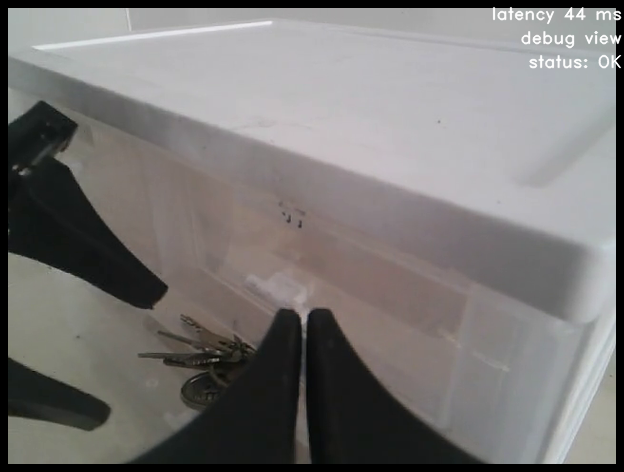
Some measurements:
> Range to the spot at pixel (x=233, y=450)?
Somewhere near 6.1 centimeters.
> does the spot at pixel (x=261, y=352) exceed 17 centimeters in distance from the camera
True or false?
false
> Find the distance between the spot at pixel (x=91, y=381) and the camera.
About 34.2 centimeters from the camera.
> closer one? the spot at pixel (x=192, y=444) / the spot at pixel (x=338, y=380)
Going with the spot at pixel (x=192, y=444).
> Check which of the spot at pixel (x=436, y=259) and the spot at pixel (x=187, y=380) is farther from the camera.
The spot at pixel (x=187, y=380).
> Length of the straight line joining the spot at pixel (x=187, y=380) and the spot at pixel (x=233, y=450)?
30.7 centimeters
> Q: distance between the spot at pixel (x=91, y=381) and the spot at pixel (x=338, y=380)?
Roughly 32.0 centimeters in a straight line.
